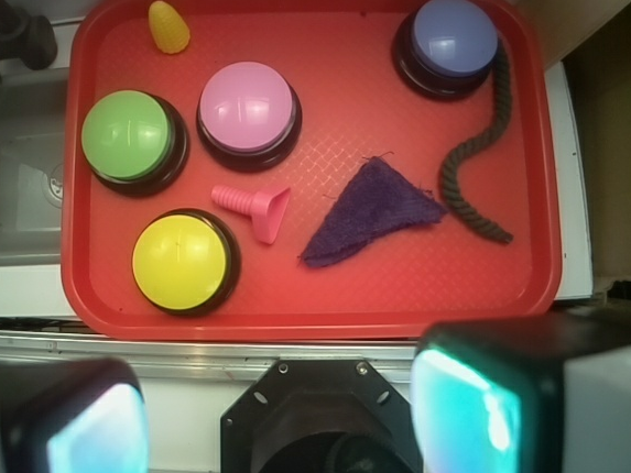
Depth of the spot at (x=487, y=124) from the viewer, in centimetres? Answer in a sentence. From where the picture was taken, the spot at (x=487, y=124) is about 32.9 centimetres away.
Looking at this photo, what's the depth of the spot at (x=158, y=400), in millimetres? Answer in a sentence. The spot at (x=158, y=400) lies at roughly 270 millimetres from the camera.
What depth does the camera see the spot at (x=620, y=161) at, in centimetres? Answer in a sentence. The spot at (x=620, y=161) lies at roughly 31.8 centimetres from the camera.
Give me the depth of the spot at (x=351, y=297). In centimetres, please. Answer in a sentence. In this image, the depth of the spot at (x=351, y=297) is roughly 29.9 centimetres.
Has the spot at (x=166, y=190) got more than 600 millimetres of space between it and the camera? No
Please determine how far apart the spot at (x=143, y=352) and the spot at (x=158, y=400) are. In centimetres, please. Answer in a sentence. Taking depth into account, the spot at (x=143, y=352) and the spot at (x=158, y=400) are 4.0 centimetres apart.
